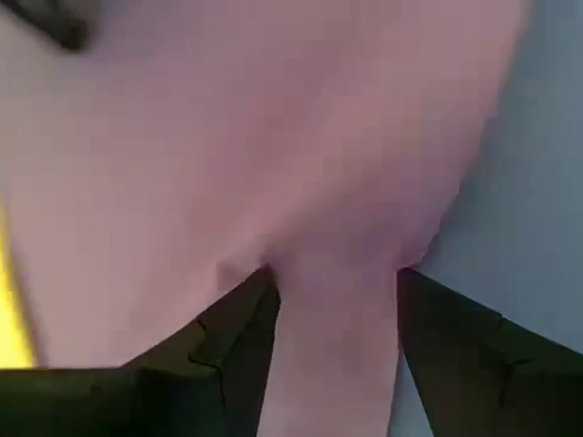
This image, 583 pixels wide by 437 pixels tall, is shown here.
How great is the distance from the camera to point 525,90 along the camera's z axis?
10.8 centimetres

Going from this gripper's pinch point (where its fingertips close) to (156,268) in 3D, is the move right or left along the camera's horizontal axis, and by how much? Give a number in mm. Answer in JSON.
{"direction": "left", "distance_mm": 63}

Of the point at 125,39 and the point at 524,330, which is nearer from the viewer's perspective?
the point at 524,330

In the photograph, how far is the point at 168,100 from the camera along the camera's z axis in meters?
0.149

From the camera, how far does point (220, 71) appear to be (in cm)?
14.2

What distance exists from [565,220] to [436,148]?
3.9 cm

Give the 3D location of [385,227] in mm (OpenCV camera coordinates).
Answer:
(28, 3, 118)

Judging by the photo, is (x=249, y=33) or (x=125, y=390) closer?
(x=125, y=390)

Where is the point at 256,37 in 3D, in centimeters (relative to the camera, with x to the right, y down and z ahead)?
(-1.2, -6.3, 13.8)

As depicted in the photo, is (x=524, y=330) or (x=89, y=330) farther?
(x=89, y=330)

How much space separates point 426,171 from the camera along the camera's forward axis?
115mm

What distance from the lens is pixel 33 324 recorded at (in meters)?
0.165

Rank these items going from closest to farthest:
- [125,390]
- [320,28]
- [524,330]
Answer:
[125,390]
[524,330]
[320,28]

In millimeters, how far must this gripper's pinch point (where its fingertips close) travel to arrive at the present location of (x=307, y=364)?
32

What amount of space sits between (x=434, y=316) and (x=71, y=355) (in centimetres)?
14.4

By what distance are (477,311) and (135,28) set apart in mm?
159

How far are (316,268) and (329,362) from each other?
29mm

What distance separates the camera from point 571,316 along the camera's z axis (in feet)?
0.327

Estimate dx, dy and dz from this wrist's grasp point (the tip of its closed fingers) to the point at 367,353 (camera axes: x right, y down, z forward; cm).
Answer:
(1.0, 2.2, 0.9)

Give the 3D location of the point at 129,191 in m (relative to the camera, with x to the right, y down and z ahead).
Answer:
(-0.062, -0.011, 0.153)

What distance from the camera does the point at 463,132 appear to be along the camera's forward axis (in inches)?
4.43

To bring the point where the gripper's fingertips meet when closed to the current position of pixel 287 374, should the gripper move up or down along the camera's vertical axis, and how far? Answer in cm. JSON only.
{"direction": "down", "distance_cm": 3.1}

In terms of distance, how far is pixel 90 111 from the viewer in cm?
16.3

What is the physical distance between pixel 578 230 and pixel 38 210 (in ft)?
0.640

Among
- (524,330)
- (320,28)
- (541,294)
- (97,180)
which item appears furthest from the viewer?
(97,180)

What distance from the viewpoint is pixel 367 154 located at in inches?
4.78

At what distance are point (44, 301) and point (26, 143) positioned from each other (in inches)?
2.74
